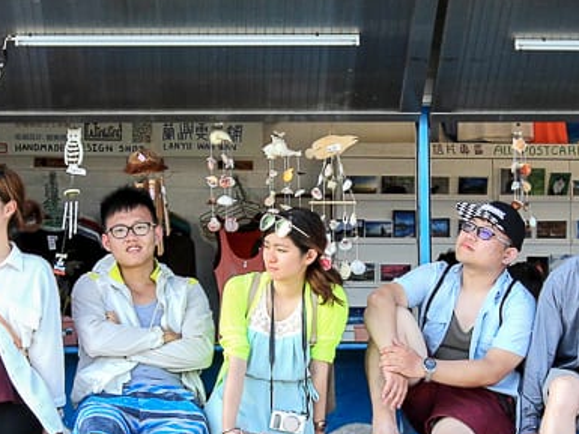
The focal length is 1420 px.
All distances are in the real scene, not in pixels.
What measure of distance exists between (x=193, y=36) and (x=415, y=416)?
183 cm

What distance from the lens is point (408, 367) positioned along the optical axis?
5.31 metres

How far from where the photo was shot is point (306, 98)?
6325 millimetres

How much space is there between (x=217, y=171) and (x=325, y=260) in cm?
111

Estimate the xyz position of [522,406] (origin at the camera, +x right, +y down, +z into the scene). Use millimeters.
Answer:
(894, 725, 5410)

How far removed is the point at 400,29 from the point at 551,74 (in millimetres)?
715

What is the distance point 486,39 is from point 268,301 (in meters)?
1.60

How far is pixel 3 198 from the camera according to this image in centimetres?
522

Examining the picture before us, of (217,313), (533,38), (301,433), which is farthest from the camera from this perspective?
(217,313)

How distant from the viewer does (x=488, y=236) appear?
18.2 ft

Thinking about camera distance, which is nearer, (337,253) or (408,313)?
(408,313)

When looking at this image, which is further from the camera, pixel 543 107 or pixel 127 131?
pixel 127 131

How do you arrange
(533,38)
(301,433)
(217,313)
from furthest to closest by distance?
(217,313) > (533,38) > (301,433)

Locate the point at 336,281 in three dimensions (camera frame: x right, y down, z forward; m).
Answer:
(0.18, 0.25, 5.54)

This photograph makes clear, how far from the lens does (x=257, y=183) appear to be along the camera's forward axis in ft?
26.5

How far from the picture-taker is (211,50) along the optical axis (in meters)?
6.06

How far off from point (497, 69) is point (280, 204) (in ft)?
5.42

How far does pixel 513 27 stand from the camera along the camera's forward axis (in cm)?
603

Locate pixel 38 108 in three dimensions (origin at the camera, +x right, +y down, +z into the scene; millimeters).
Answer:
(-1083, -465, 6221)

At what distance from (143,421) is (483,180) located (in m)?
3.65

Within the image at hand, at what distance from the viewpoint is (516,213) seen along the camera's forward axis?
5666 millimetres

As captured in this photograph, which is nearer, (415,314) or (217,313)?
(415,314)

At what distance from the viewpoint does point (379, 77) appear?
6.23 meters
